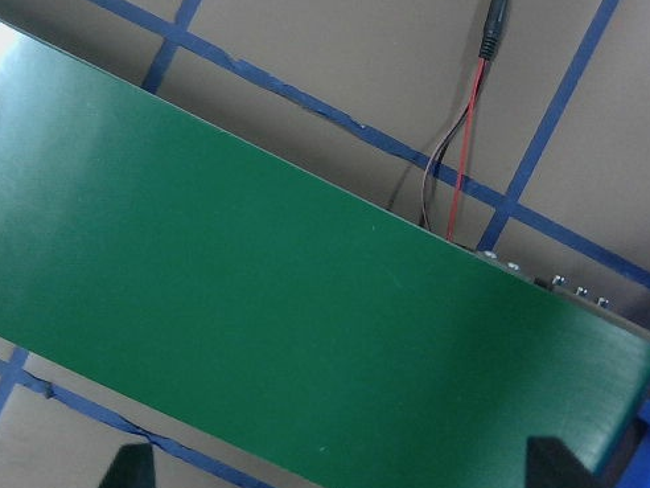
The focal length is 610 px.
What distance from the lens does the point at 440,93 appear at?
1.274 feet

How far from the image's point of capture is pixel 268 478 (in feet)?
1.342

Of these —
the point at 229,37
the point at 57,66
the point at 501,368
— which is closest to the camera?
the point at 57,66

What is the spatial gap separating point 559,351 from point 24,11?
368 millimetres

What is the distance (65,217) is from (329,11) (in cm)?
20.0

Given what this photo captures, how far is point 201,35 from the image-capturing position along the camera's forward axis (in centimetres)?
37.2

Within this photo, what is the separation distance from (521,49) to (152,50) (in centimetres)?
22.9

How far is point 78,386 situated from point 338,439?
176 millimetres

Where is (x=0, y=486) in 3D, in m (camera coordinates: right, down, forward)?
(-0.213, 0.159, 0.394)

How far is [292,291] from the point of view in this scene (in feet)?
1.068

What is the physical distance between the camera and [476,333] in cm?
33.5

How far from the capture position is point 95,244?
12.39 inches

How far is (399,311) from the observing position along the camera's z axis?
1.085ft

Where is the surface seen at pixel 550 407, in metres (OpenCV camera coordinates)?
(0.122, 0.089, 0.342)

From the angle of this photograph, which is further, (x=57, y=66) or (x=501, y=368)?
(x=501, y=368)

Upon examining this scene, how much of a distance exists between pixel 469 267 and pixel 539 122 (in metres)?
0.126

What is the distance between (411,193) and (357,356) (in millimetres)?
118

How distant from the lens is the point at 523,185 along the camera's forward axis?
400mm

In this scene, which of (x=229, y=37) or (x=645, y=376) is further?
(x=229, y=37)

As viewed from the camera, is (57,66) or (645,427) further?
(645,427)

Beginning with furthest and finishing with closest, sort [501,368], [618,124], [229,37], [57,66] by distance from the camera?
[618,124], [229,37], [501,368], [57,66]

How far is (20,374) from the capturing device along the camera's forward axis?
1.269 ft

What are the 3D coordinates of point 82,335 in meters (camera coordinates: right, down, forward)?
(-0.127, 0.048, 0.316)
